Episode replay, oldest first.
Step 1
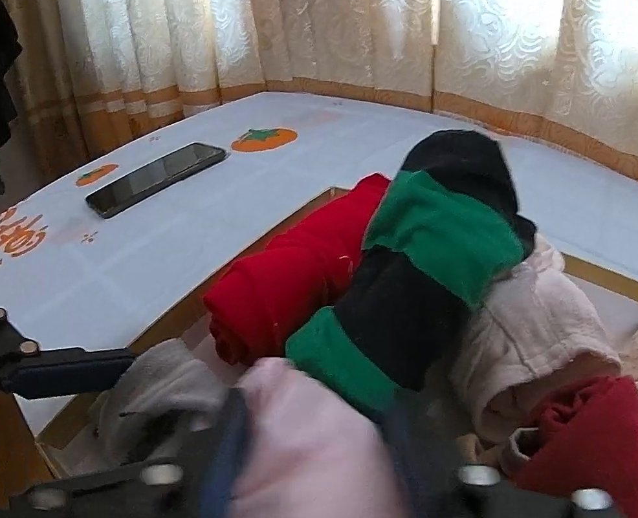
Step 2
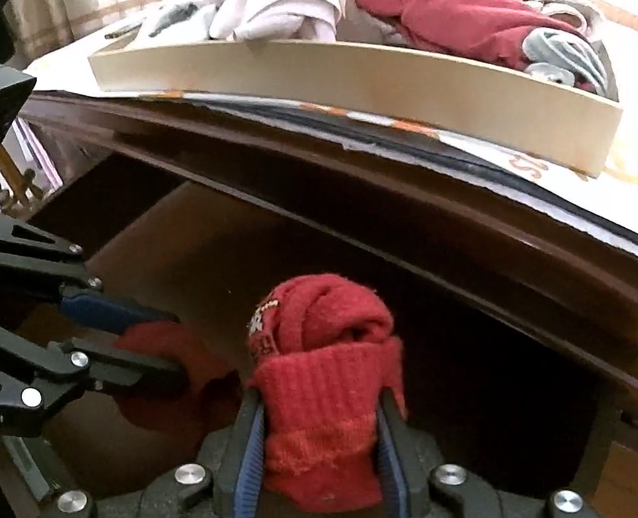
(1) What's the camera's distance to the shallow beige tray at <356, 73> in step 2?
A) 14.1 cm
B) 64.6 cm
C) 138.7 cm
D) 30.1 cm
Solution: A)
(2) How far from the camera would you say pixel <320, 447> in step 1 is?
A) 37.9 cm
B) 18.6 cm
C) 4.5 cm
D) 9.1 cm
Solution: D)
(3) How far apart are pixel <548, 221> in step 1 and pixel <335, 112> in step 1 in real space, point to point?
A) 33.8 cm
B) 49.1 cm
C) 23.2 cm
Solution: A)
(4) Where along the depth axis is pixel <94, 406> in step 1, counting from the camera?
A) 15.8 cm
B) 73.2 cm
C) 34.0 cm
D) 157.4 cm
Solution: A)
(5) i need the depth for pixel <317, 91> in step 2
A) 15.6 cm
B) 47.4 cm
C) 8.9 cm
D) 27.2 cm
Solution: A)
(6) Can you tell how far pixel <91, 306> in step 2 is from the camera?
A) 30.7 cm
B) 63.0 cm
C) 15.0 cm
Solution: C)
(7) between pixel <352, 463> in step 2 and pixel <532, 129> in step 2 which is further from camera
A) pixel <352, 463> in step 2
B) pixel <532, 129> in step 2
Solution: B)
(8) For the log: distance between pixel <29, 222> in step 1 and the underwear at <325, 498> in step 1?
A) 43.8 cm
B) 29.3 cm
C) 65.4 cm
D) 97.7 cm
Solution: A)
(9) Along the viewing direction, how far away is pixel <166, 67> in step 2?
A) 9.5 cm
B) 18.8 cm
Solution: B)
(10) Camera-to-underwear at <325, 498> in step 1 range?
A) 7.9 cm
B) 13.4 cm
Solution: A)
